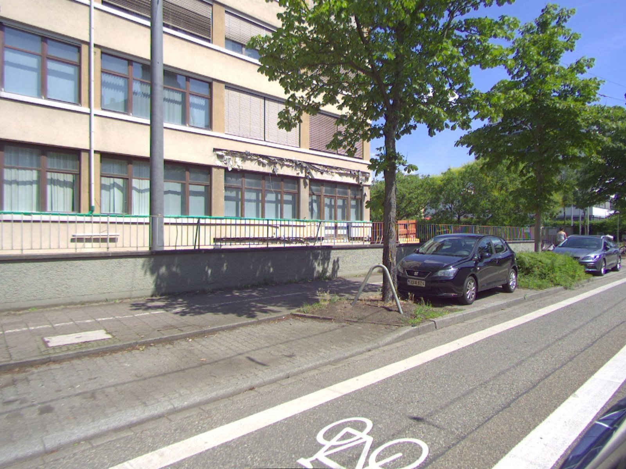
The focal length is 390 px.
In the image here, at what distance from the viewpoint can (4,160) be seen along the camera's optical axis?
1380 cm

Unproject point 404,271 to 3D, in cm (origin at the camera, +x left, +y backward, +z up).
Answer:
(-194, -842, -77)

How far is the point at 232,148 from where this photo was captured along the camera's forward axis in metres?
19.8

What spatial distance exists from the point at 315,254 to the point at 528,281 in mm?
5964

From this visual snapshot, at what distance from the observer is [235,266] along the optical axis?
377 inches

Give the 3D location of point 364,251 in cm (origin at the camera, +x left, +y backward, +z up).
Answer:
(-168, -1298, -55)

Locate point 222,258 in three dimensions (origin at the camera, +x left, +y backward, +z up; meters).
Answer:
(2.22, -9.35, -0.57)

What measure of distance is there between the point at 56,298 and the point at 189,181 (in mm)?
12026

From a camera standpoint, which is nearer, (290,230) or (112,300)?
(112,300)

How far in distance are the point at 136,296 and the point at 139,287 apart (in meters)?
0.19

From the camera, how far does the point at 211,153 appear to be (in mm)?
19006

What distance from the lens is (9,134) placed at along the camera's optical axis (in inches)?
530

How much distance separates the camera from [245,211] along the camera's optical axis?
2108 cm

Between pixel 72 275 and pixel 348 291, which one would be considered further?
pixel 348 291

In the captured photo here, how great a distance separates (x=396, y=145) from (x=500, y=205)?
28.6 m

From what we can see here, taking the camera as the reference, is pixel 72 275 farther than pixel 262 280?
No

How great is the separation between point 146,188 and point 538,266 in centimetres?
1552

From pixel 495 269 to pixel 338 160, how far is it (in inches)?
678

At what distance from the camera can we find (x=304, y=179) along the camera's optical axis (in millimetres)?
23251

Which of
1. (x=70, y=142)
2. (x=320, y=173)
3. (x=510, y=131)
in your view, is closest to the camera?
(x=510, y=131)

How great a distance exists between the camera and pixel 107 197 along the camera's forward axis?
640 inches

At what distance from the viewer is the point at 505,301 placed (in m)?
8.52

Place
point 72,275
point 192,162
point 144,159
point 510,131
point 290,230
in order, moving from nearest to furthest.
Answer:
point 72,275 → point 510,131 → point 144,159 → point 192,162 → point 290,230
